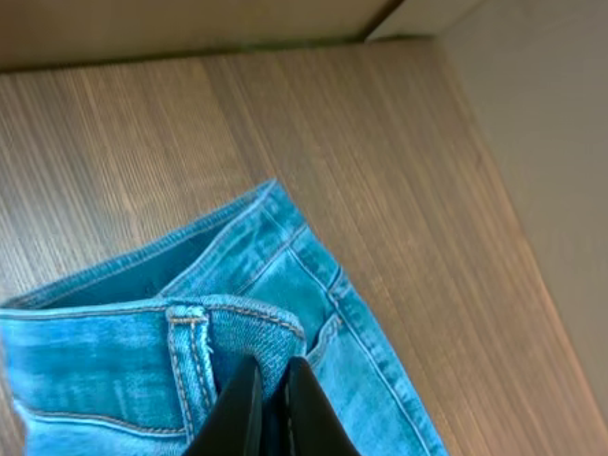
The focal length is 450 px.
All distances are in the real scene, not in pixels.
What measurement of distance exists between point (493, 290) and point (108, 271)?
339 mm

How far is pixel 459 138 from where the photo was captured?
460 mm

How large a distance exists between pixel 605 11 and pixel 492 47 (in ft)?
0.32

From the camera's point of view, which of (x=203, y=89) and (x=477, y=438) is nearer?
(x=203, y=89)

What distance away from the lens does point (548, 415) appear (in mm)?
419

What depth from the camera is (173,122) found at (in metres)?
0.30

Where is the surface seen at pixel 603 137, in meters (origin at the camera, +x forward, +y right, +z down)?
(0.386, 0.252, -0.076)

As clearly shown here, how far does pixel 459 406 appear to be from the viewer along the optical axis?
1.210 ft

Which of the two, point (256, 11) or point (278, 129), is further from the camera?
point (278, 129)

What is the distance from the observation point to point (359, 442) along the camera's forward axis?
30.6 centimetres

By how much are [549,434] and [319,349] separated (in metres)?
0.26

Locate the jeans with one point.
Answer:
(112, 359)

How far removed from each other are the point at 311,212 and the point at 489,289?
19.7cm

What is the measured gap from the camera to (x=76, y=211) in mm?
257

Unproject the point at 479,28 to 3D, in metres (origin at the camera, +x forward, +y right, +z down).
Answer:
(0.443, 0.173, -0.197)

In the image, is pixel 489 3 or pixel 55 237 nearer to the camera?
pixel 55 237

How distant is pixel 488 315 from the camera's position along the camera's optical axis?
0.41 meters

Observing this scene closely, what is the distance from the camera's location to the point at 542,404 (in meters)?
0.42
